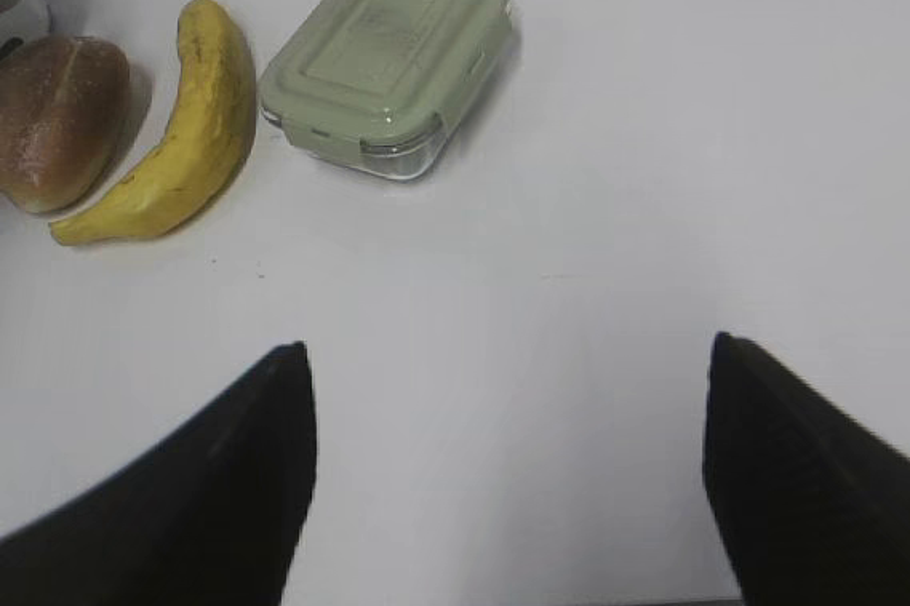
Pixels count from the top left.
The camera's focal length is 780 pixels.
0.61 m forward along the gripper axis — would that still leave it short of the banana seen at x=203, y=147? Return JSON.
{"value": false}

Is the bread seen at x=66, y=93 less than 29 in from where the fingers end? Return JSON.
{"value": true}

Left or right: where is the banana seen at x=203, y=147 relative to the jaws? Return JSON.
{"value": "left"}

